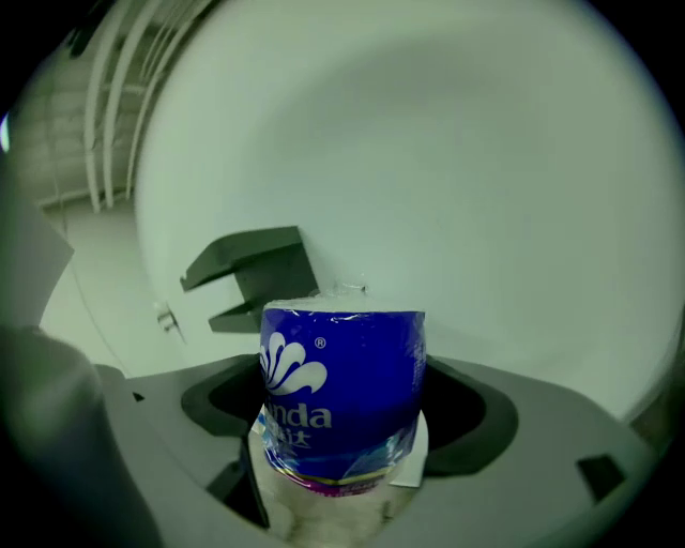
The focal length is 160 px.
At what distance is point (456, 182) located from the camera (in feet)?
0.332

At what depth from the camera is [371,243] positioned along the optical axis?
0.147 meters

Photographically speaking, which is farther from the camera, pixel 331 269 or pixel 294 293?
pixel 294 293

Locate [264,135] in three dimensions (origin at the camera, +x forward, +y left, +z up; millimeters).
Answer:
(153, 95, 175)

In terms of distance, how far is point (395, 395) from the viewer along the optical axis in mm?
61

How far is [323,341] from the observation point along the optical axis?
0.200 feet

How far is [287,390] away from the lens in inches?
2.43

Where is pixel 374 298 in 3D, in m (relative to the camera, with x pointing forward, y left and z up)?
(0.164, -0.034, -0.023)

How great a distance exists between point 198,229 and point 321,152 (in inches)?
12.70

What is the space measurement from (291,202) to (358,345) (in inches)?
6.51

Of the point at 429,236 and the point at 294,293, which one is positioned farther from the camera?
the point at 294,293

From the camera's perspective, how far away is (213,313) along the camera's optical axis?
1.164 feet

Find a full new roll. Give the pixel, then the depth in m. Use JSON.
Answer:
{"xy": [344, 385], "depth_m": 0.059}

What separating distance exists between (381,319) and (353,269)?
0.336 feet

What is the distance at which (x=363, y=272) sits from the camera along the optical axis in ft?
0.524

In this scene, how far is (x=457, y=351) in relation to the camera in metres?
0.142

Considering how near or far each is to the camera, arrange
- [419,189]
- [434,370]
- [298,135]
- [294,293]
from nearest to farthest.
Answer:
[434,370]
[419,189]
[298,135]
[294,293]

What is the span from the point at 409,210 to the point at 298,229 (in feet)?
0.376
